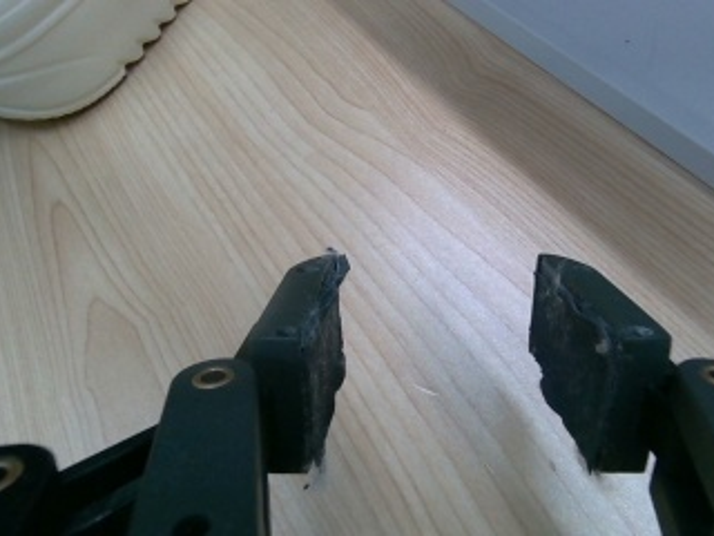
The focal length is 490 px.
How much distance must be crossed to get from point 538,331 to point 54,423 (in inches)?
6.27

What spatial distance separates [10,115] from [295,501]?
228 millimetres

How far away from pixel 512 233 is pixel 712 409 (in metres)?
0.11

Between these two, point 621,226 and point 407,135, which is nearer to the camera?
point 621,226

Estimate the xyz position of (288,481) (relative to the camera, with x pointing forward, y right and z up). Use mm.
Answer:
(142, -19, -62)

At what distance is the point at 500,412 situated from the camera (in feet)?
0.45

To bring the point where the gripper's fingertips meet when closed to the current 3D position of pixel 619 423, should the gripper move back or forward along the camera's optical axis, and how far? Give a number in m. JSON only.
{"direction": "back", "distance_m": 0.039}

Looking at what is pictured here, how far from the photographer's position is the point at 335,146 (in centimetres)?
20.0

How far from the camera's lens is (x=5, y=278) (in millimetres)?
206

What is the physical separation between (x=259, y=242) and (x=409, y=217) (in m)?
0.06

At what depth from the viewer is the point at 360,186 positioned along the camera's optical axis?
0.19 meters

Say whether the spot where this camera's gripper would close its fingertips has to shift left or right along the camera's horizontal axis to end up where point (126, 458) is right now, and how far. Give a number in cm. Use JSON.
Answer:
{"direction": "left", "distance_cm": 4.9}

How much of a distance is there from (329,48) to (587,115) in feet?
0.40

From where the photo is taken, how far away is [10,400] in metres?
0.18

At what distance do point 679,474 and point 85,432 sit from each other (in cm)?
16.9

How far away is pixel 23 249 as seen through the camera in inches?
8.34

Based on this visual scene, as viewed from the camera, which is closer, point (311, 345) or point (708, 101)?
point (311, 345)

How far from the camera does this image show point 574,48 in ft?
0.60

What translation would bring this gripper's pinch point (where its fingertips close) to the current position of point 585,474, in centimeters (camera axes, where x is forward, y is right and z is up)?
(1.3, 4.2, -4.9)

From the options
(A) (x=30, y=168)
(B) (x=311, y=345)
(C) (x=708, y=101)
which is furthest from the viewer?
(A) (x=30, y=168)

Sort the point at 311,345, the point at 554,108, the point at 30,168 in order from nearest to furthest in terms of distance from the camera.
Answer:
the point at 311,345
the point at 554,108
the point at 30,168

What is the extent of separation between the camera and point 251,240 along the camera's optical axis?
0.613 ft

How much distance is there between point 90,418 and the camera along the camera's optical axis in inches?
6.58

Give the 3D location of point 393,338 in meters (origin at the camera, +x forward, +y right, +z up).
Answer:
(0.155, 0.012, -0.022)

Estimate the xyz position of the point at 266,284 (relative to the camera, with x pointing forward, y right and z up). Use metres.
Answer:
(0.176, -0.032, -0.006)

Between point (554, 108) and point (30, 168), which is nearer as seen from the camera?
point (554, 108)

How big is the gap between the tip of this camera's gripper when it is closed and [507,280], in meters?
0.05
